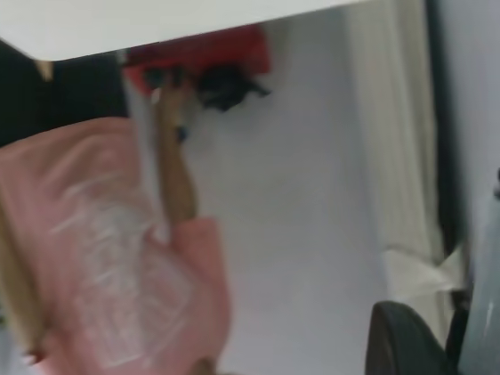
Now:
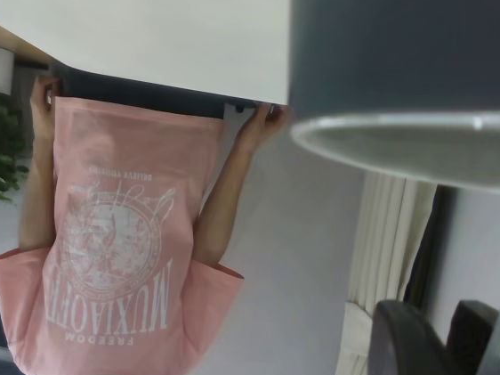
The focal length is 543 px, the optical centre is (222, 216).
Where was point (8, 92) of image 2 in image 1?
hidden
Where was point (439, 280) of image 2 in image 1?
[464, 180]
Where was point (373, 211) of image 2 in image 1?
[380, 146]
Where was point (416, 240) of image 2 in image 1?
[429, 151]
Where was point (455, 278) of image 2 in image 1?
[477, 167]
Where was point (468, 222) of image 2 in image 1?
[469, 107]
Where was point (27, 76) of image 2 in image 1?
hidden
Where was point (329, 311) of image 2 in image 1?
[376, 268]
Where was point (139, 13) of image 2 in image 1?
out of view
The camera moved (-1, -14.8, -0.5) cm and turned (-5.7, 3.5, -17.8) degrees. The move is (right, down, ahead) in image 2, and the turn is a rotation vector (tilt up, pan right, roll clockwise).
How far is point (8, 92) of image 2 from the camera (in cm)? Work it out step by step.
Same point in image 1: hidden, so can't triangulate
Depth by eye ≈ 399.0 cm
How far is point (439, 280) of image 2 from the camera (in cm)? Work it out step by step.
Same point in image 1: (464, 180)
Lens distortion: small
Without the rotation = (464, 180) rotated by (5.7, -3.5, 17.8) degrees = (434, 197)
Disparity in y = 197 - 280 = -83 px
Pixels from centre = 197 - 216 = -19 px
Depth = (focal length × move down - pixels from centre × move ahead) / disparity = (543 × (-14.8) - (-19) × (-0.5)) / (-83) = (-8036.4 - 9.5) / (-83) = -8045.9 / (-83) = 96.9 cm
